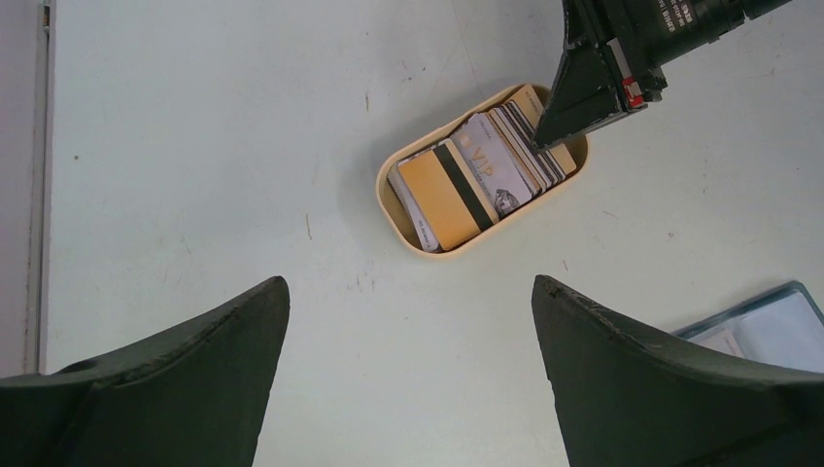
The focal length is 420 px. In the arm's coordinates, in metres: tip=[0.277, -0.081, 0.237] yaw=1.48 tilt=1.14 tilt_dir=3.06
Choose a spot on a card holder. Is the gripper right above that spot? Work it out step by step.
Card holder: at (507, 91)
Where the gripper would land: (416, 320)
Offset right in the image ≈ 0.083 m
Offset up in the image ≈ 0.200 m
Image right, in the arm's axes = (cos(yaw), sin(yaw)) = (cos(1.48), sin(1.48)) = (0.091, 0.996)
Image up, in the arm's axes = (-sin(yaw), cos(yaw)) = (-0.996, 0.091)
Move = offset right · image right + offset up · image up = 0.083 · (0.091, 0.996) + 0.200 · (-0.996, 0.091) = (-0.192, 0.101) m
Target = tip + move = (0.277, -0.081) + (-0.192, 0.101) = (0.085, 0.020) m
Length of the move = √((-0.192)² + 0.101²) = 0.217 m
Lined up (within 0.02 m)? 0.217 ≥ 0.02, so no
